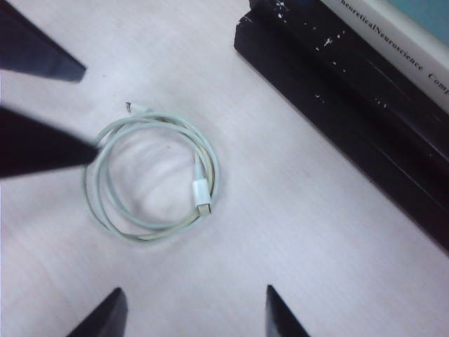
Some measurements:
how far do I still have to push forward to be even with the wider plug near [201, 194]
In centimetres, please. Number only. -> 10.7
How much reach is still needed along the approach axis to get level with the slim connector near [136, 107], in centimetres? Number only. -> 15.4
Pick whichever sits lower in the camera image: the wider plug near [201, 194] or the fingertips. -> the fingertips
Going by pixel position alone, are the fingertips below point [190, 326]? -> no
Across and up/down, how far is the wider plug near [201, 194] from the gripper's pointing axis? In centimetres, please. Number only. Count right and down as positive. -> [-1.1, 4.4]
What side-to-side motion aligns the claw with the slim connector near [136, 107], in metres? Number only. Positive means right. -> -0.060
